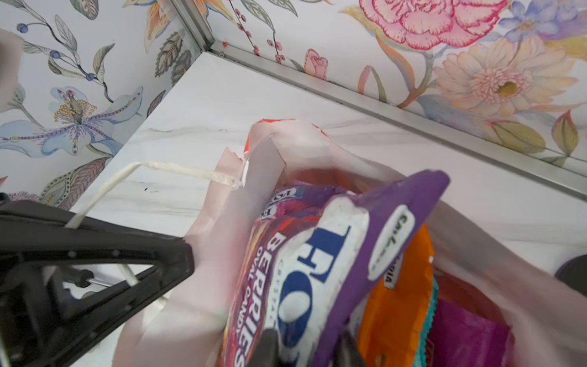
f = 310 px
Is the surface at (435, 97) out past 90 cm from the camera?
no
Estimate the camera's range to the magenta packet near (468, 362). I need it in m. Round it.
0.18 m
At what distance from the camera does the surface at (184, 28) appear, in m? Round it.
0.62 m
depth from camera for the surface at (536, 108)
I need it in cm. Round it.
35 cm
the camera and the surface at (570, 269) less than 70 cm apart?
yes
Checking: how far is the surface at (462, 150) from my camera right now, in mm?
416 mm
